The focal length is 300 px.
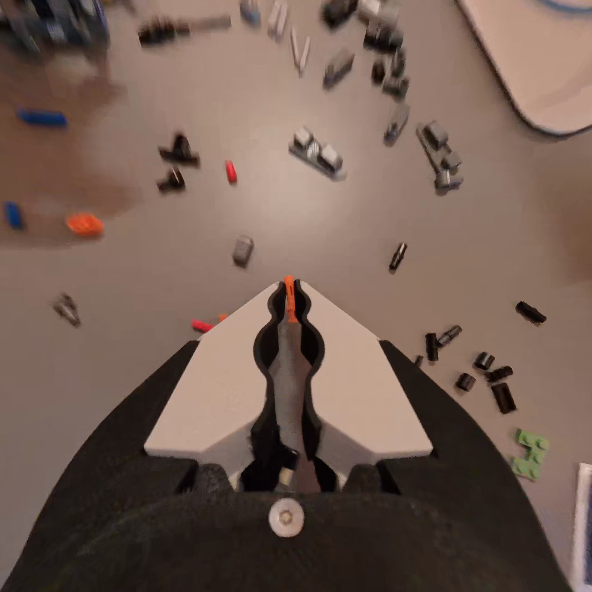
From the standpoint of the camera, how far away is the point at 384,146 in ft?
0.638

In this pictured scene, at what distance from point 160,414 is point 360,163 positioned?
0.180 metres

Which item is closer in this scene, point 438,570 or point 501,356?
point 438,570

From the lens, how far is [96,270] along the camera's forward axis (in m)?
0.170

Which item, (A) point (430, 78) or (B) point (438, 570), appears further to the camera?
(A) point (430, 78)

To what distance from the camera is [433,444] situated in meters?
0.064

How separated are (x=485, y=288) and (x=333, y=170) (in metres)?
0.117

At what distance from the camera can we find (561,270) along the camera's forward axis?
0.187 meters

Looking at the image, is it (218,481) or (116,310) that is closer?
(218,481)

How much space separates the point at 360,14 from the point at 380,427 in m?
0.259

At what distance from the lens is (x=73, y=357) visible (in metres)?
0.161

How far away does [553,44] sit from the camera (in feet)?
0.688

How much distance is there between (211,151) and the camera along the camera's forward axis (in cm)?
18.7

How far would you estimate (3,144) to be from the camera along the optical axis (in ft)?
0.586

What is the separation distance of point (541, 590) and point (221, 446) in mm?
58

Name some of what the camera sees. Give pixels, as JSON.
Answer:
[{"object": "small orange pin", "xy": [290, 300]}]

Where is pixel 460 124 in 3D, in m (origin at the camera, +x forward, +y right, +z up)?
(0.200, 0.105, 0.110)

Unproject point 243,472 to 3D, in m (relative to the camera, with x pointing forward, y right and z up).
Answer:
(0.154, -0.028, -0.095)
